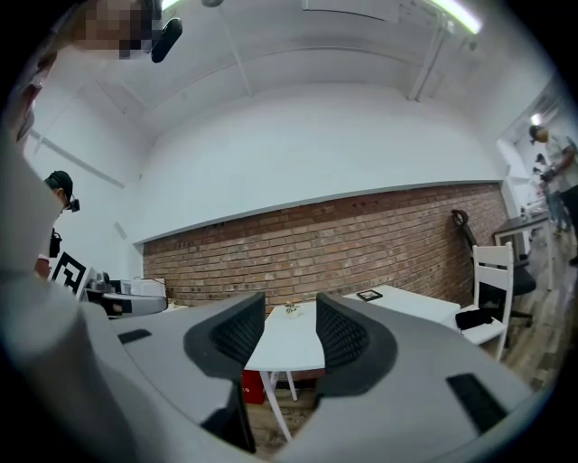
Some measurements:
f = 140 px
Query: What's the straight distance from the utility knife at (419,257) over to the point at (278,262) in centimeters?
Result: not in the image
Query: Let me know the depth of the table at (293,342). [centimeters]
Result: ~41.4 centimeters
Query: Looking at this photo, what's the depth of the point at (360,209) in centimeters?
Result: ~96.1 centimeters
